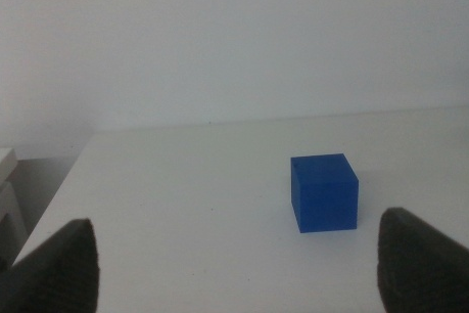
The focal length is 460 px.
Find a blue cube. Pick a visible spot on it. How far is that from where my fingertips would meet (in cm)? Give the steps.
Where the fingertips would meet: at (241, 249), depth ≈ 11.9 cm
Blue cube: at (325, 181), depth ≈ 40.1 cm
Forward = object depth - fingertip depth = 40.1 - 11.9 = 28.2 cm
Right of the fingertips ≈ 8.2 cm
Down from the fingertips ≈ 1.4 cm
Distance = √(forward² + right² + down²) = √(28.2² + 8.2² + 1.4²) = 29.4 cm
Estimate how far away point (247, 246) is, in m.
0.410
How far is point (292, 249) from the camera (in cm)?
40.2
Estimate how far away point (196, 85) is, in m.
0.639
